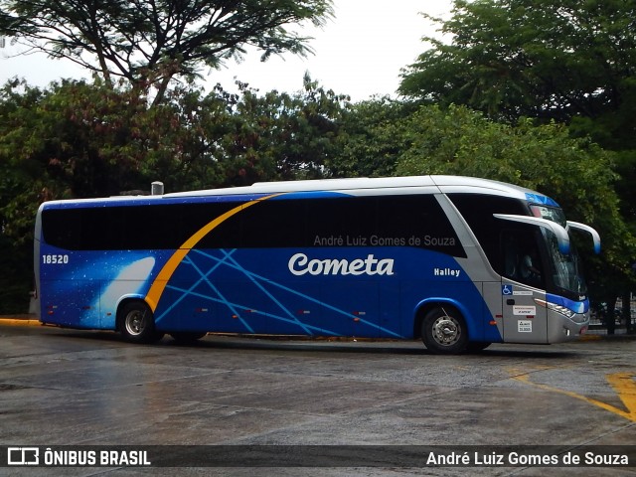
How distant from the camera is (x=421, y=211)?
18.9m

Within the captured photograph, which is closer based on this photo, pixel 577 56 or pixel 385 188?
pixel 385 188

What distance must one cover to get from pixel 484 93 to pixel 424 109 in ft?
14.0

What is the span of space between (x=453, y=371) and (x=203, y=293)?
24.5 feet

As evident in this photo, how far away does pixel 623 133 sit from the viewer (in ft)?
103

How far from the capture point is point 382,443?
29.6 feet

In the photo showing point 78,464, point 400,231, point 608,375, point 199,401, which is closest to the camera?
point 78,464

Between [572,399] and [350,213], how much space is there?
8424mm

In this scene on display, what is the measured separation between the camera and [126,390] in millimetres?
13242

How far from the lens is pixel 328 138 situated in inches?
1576

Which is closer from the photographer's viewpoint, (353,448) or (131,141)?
(353,448)

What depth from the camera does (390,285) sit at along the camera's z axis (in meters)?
19.1

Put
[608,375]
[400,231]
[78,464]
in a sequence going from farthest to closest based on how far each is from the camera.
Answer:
[400,231] → [608,375] → [78,464]

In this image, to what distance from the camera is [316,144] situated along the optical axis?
130 ft

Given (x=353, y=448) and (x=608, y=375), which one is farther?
(x=608, y=375)

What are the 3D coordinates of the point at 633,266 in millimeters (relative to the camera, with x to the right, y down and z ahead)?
(8834, 793, 26484)

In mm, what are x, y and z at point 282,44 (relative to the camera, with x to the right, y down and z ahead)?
(-1435, -7901, 38469)

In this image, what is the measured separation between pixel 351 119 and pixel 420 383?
28.7 m

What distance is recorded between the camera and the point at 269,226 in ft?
66.8

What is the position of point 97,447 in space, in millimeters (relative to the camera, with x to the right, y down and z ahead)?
(-2101, 1997, 9031)

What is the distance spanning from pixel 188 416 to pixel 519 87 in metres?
24.5

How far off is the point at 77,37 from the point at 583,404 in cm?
3008

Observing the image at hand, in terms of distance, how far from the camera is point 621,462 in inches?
321
